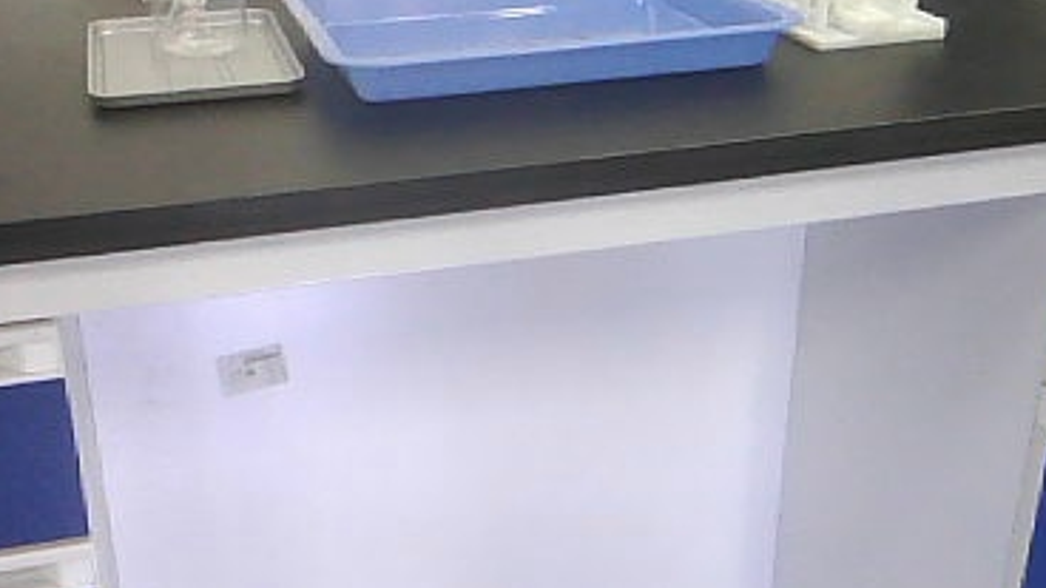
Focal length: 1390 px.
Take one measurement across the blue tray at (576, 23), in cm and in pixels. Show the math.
Real size ≈ 32.8 cm
Endpoints: (314, 46), (785, 6)
Apparent size = √((785 - 314)² + (46 - 6)²) = 473 px
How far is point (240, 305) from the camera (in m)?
1.189
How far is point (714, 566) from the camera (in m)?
1.443
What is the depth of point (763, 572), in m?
1.460
